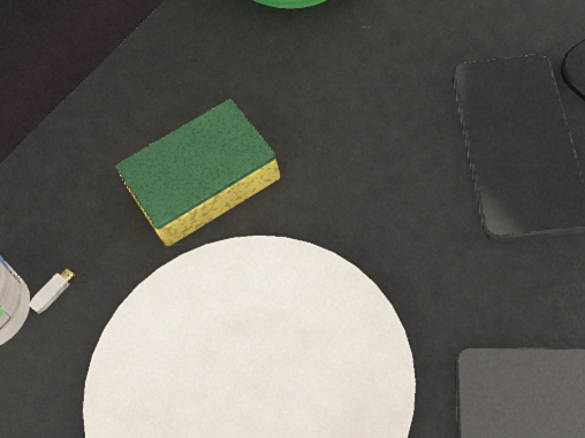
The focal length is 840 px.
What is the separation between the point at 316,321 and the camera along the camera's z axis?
56.5cm

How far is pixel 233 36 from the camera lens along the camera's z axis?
27.79 inches

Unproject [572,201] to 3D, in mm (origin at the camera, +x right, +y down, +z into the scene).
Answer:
(197, -12, 583)

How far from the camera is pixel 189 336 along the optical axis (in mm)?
572

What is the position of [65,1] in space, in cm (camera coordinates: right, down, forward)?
(-19.8, -18.9, 73.2)

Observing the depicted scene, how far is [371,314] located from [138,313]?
0.157 m

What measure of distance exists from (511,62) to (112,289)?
0.349 metres

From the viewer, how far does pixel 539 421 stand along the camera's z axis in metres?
0.512

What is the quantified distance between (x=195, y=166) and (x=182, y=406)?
17.0 cm

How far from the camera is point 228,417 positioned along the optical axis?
0.541 metres

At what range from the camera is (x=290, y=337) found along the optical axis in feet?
1.847

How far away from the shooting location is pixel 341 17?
702 millimetres

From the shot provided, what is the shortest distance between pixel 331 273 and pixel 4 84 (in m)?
0.348

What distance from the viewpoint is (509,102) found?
2.067 ft

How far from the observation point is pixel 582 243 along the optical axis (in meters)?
0.575

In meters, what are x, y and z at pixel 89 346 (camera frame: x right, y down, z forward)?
(-0.140, 0.088, 0.582)
